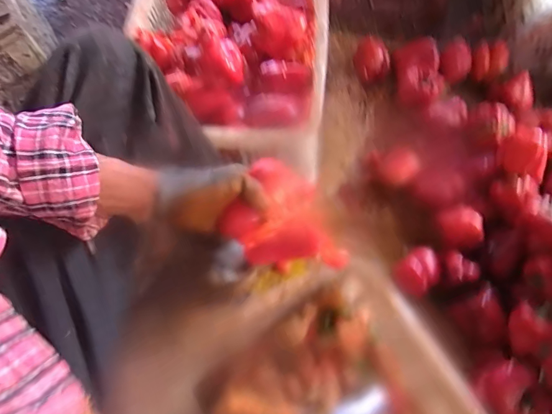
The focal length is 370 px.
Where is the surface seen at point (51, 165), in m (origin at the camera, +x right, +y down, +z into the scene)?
(-0.180, -0.034, 0.299)

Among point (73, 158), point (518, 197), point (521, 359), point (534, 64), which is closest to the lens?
point (73, 158)

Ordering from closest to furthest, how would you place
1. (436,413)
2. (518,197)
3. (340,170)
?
(436,413) < (518,197) < (340,170)

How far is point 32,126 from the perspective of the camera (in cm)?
30.4

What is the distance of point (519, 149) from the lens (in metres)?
0.67

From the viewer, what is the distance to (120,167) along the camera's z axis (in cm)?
34.6

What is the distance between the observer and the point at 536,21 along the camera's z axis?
804 mm

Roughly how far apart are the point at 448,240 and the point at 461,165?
146mm

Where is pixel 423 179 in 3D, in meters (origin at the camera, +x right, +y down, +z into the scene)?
(0.285, -0.052, 0.721)

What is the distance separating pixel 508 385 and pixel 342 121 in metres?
0.61

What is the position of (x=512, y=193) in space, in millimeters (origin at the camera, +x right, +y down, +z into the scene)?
(424, -25, 667)

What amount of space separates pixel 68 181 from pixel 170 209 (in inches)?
3.66

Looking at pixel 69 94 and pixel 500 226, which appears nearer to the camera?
pixel 69 94

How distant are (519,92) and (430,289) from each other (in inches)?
19.09

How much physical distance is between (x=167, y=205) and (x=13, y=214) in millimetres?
126

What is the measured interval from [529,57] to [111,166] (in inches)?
39.30

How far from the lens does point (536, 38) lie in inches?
33.34

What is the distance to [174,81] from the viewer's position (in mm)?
586

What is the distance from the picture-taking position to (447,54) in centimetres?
86.8

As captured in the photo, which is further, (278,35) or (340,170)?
(340,170)

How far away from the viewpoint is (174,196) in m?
0.36

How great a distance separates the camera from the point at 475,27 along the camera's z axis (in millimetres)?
999

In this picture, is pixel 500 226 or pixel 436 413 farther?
pixel 500 226
